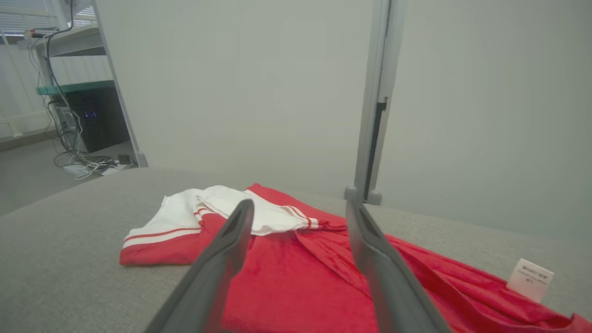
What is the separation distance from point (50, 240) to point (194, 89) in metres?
0.626

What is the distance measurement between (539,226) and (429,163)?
30.4 centimetres

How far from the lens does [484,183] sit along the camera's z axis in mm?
552

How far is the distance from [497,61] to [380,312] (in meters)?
0.617

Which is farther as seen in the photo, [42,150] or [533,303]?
[42,150]

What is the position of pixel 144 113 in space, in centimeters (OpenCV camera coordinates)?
(-61.4, -29.1, 91.0)

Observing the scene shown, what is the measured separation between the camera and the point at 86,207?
364mm

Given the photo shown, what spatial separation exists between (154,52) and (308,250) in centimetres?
89.4

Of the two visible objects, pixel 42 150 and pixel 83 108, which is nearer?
pixel 83 108

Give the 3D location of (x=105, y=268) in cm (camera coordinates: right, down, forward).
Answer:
(-20.8, 9.0, 24.2)

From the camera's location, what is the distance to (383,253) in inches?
2.92

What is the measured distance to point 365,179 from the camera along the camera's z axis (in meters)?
0.681

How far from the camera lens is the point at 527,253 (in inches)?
10.54

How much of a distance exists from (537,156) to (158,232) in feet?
2.423

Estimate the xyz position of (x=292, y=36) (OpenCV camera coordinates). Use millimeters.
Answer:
(-11, -386, 585)

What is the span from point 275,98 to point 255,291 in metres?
0.589

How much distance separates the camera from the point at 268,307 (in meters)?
0.189

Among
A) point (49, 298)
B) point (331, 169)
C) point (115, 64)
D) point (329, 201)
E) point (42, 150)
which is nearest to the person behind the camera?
point (49, 298)

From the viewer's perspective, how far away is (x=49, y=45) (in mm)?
1079

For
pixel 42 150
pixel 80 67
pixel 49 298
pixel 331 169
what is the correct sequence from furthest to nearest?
pixel 80 67, pixel 42 150, pixel 331 169, pixel 49 298

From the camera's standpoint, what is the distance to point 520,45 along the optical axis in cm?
42.5

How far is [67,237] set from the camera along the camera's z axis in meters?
0.292

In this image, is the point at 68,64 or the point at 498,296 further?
the point at 68,64
